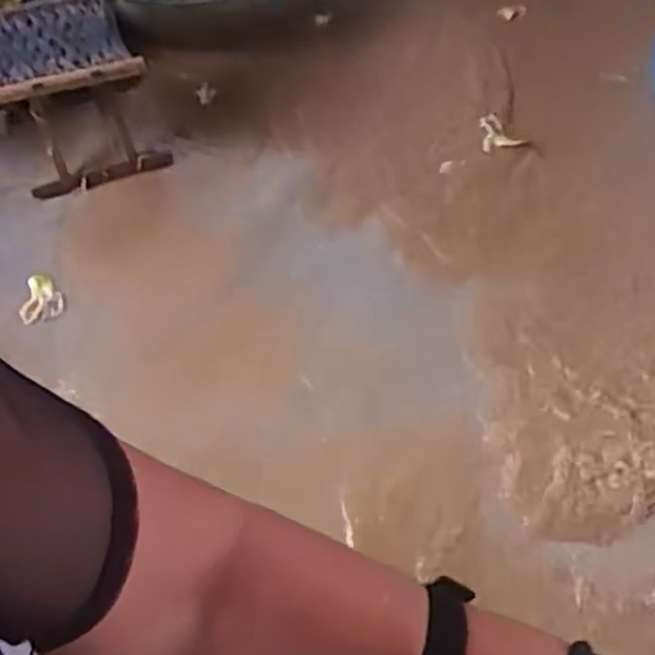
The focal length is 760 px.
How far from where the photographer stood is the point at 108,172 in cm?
159.0

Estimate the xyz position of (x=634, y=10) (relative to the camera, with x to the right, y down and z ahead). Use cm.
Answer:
(67.1, -69.2, 165.6)

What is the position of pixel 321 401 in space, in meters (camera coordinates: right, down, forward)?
(-0.011, 0.133, 1.362)

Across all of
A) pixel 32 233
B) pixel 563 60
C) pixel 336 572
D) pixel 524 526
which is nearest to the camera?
pixel 336 572

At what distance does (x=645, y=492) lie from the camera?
123.6 cm

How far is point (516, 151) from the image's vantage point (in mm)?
1546

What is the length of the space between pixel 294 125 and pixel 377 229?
0.322m

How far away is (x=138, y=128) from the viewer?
163.5 centimetres

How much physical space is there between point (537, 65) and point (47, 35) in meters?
0.988

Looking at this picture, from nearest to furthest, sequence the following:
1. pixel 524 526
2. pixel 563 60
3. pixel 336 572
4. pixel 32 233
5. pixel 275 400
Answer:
pixel 336 572, pixel 524 526, pixel 275 400, pixel 32 233, pixel 563 60

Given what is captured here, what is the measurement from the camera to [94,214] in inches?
61.25

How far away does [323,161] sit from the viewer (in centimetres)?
157.2

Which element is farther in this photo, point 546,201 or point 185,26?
point 185,26

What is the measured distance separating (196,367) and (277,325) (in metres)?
0.168

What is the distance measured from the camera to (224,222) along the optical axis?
5.073 feet

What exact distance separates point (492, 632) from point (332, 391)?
3.279 ft

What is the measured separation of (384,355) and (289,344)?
0.177 meters

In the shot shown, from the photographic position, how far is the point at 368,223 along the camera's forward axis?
1495 millimetres

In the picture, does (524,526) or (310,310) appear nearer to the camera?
(524,526)

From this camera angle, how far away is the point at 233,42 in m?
1.662

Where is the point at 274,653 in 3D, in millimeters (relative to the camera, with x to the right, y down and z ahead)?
(-24, 146, 337)

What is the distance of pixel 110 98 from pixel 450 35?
0.741 metres
